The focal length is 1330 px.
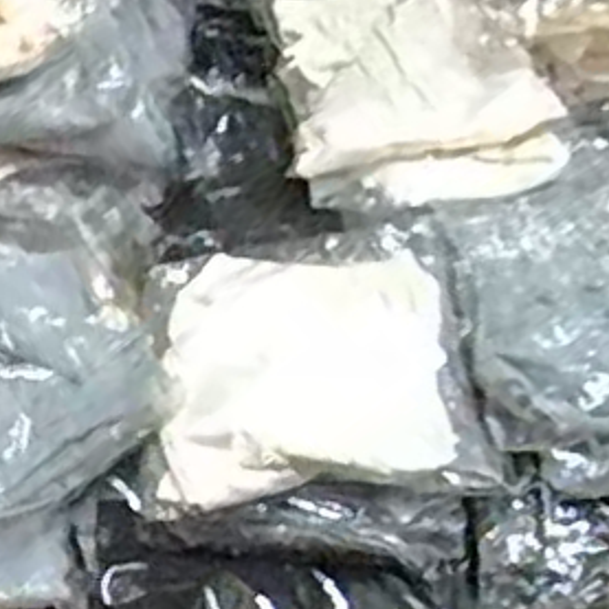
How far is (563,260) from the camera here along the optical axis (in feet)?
3.21

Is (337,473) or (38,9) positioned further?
(38,9)

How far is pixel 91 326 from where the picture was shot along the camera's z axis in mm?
965

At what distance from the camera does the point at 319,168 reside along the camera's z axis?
1045 millimetres

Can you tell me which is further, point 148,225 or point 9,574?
point 148,225

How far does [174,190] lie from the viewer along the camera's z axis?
3.623 ft

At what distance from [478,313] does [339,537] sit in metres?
0.18

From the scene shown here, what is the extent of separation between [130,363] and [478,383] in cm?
24.1

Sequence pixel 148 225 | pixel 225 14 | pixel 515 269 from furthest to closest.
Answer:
pixel 225 14, pixel 148 225, pixel 515 269

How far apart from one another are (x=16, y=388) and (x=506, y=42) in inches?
19.30

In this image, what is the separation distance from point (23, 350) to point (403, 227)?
0.30m

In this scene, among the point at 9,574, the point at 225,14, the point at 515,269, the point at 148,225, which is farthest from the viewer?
the point at 225,14

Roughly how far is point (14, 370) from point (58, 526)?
128 mm

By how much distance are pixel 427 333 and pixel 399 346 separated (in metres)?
0.03

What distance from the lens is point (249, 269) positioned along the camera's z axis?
39.28 inches

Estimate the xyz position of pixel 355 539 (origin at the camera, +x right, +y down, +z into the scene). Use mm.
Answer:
(34, 154, 869)

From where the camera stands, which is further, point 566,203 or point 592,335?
point 566,203

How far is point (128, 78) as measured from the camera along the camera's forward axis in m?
0.99

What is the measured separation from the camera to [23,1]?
0.99 m

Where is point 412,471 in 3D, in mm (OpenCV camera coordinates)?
(67, 104, 828)

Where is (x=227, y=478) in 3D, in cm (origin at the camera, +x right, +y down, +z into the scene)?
(-4.8, 10.9, 82.8)

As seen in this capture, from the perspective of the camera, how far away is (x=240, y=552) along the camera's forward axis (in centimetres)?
87.9

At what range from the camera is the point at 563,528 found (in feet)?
2.96
